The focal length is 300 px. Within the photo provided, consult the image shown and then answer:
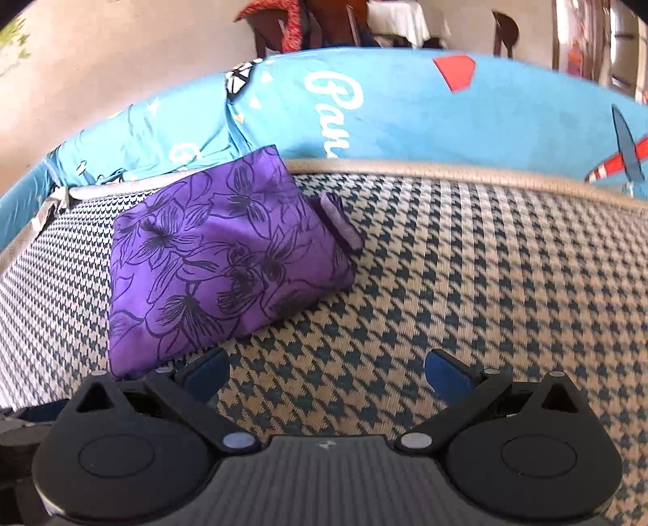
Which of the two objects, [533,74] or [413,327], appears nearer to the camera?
[413,327]

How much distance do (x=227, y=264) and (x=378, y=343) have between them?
0.15 m

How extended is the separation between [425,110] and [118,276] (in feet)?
1.42

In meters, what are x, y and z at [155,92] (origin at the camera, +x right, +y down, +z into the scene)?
(-0.857, -0.943, 1.116)

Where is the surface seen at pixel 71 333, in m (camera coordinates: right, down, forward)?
(-0.344, 0.071, 0.293)

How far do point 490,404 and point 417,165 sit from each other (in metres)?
0.37

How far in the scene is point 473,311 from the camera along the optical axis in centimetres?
23.3

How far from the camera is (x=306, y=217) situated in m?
0.27

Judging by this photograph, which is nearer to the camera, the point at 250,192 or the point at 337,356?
the point at 337,356

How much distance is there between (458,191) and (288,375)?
0.29 metres

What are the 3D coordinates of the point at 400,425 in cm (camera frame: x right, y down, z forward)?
(5.0, 10.0, 18.6)

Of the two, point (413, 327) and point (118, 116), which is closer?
point (413, 327)

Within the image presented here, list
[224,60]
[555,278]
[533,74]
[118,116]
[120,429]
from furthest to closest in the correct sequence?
[224,60]
[118,116]
[533,74]
[555,278]
[120,429]

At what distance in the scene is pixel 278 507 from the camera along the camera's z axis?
37mm

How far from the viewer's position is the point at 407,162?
38.4 cm

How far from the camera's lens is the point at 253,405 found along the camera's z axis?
0.21 meters

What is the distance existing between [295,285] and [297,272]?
0.01m

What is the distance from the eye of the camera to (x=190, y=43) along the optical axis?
111.5 cm

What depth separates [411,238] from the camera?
0.29 metres

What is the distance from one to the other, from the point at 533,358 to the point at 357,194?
0.27 m

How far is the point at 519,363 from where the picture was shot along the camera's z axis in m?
0.19

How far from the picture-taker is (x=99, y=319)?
303mm

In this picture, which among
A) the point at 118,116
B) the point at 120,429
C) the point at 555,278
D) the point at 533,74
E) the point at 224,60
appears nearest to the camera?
the point at 120,429
